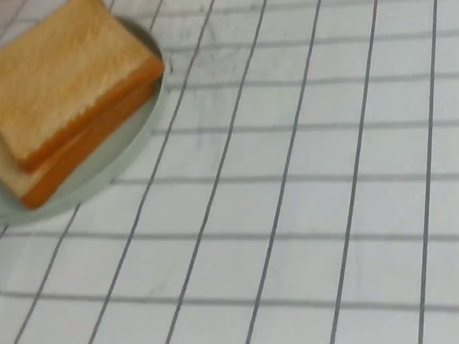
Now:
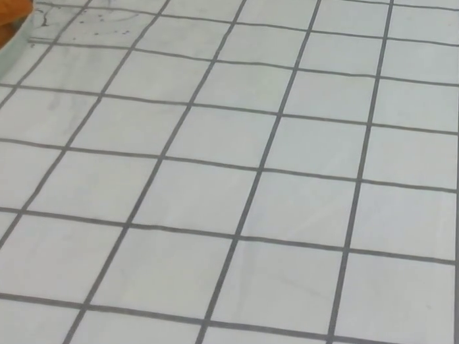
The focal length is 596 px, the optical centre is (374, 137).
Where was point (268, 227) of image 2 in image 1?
[368, 226]
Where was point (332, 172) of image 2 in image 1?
[408, 171]
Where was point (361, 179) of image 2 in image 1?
[430, 174]
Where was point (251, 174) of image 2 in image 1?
[349, 183]
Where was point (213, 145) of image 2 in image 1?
[318, 162]
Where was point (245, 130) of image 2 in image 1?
[338, 145]
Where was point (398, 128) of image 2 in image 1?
[454, 125]
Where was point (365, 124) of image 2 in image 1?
[427, 124]
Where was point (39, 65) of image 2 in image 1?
[179, 109]
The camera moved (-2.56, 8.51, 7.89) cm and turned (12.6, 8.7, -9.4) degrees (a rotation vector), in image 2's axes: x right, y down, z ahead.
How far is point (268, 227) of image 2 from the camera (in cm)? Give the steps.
Same point in image 1: (368, 226)
Lens distortion: small
With the camera's turn undone = (368, 226) rotated by (-12.6, -8.7, 9.4) degrees = (247, 359)
Shift in y = 359 - 227 = 132 px
Pixels from centre = 359 - 137 = 222 px
Depth = (focal length × move down - pixels from centre × move ahead) / shift = (596 × 8.51 - 222 × 7.89) / 132 = (5071.96 - 1751.58) / 132 = 3320.38 / 132 = 25.2 cm
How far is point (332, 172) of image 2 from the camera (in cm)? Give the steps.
Same point in image 1: (408, 171)
Lens distortion: small
With the camera's turn undone = (408, 171) rotated by (-12.6, -8.7, 9.4) degrees = (299, 304)
Shift in y = 304 - 172 = 132 px
Pixels from centre = 304 - 137 = 167 px
Depth = (focal length × move down - pixels from centre × move ahead) / shift = (596 × 8.51 - 167 × 7.89) / 132 = (5071.96 - 1317.63) / 132 = 3754.33 / 132 = 28.4 cm
